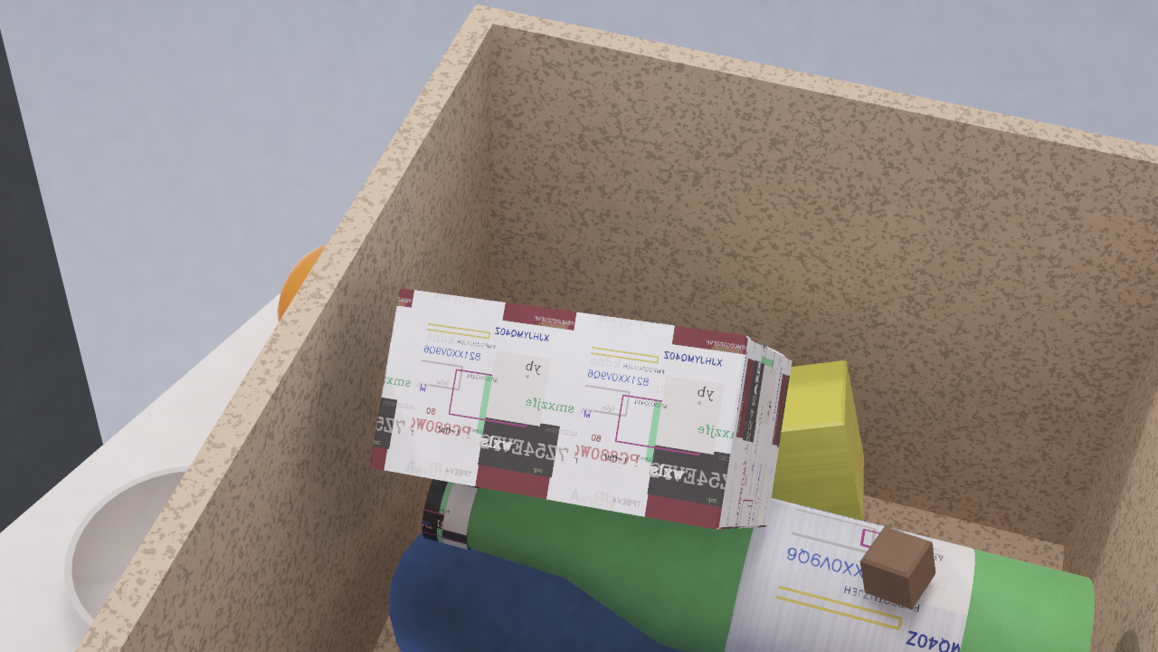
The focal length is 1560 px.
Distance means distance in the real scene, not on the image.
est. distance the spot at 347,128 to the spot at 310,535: 154.2 cm.
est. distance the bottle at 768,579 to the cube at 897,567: 4.6 cm.
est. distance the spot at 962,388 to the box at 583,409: 25.2 cm.
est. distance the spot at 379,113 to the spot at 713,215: 146.4 cm.
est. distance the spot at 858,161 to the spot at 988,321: 9.3 cm.
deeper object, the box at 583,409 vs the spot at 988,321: The spot at 988,321.
